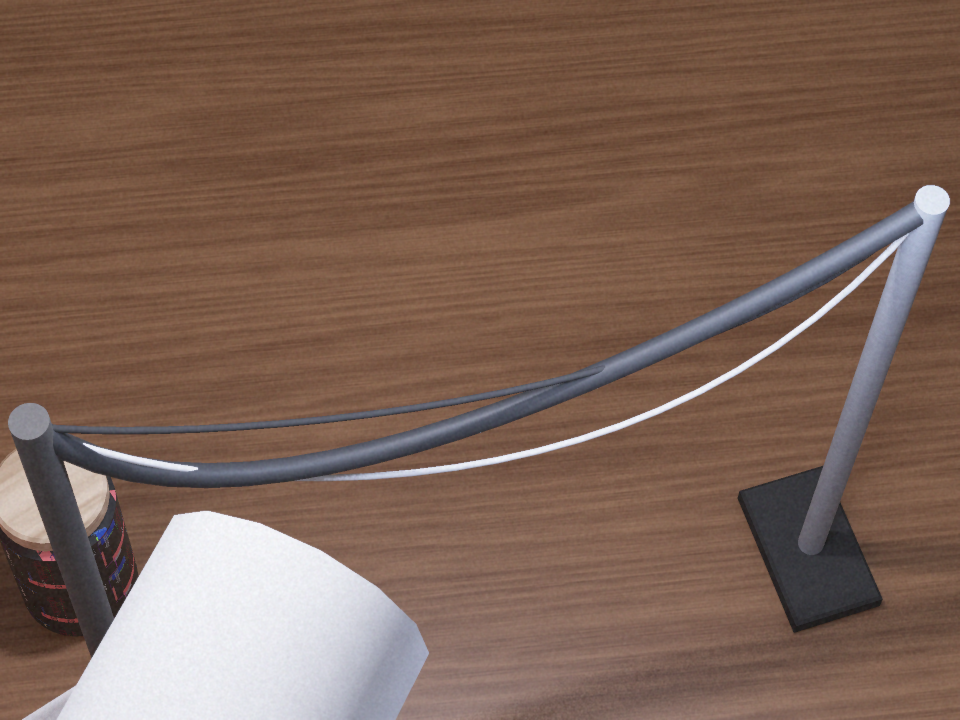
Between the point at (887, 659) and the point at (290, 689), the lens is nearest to the point at (290, 689).
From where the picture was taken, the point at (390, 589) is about 1.43 metres away.
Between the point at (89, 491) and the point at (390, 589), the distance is 0.21 metres.
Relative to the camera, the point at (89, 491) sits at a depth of 1.30 metres.
